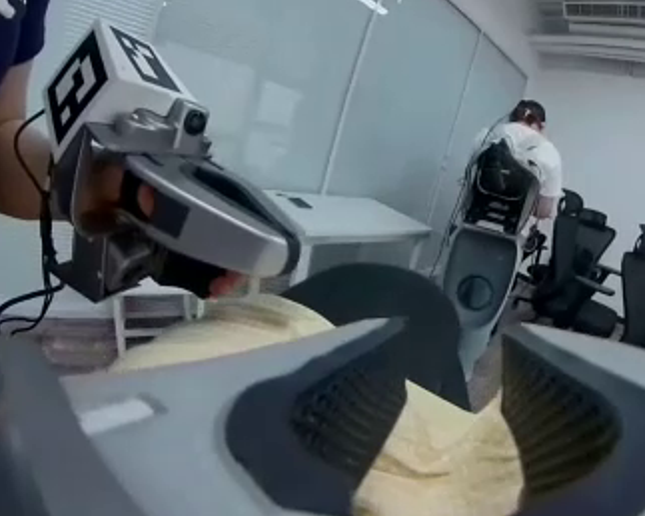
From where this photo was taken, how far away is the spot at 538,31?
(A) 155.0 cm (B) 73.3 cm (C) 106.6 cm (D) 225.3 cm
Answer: D
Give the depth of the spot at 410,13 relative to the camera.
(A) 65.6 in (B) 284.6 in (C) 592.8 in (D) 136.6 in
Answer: A
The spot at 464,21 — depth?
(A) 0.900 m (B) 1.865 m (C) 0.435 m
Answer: B
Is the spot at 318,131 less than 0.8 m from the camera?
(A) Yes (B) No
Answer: B
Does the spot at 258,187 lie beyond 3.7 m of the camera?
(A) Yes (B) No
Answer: B
